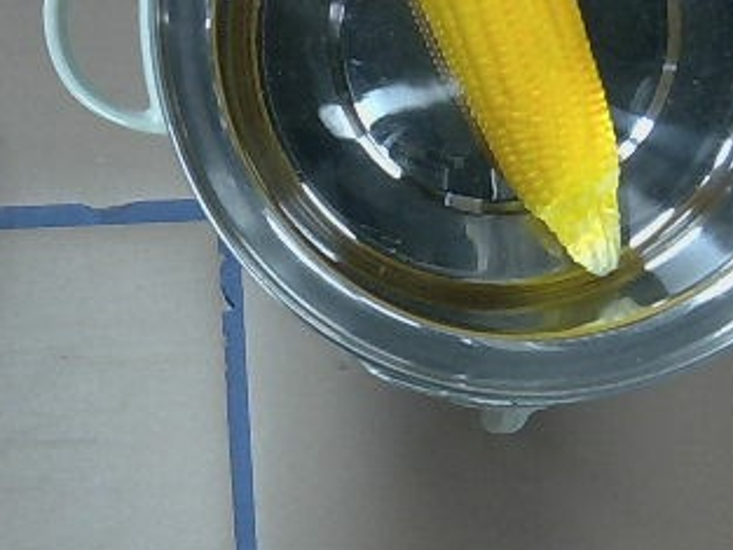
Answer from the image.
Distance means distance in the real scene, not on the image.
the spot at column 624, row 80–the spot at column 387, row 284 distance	0.144 m
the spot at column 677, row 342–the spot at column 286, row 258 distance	0.125 m
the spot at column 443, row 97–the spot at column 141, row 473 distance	0.216 m
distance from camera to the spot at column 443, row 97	0.436 m
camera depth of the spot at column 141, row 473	0.493 m
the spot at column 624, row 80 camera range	0.440 m
